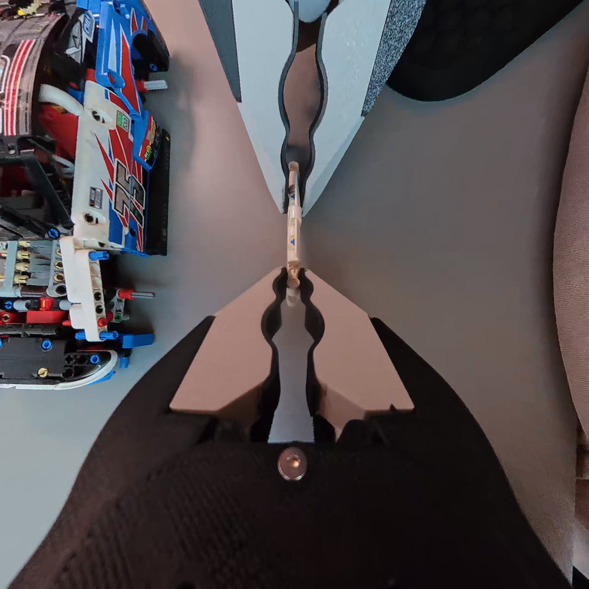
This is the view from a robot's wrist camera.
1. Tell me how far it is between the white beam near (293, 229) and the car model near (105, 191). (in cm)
12 centimetres
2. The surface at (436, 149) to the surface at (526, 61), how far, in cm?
9 centimetres
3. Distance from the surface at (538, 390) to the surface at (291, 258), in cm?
17 centimetres
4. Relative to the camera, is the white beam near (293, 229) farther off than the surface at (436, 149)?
No
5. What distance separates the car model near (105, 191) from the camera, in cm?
15 centimetres
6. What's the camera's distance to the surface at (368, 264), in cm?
17 centimetres
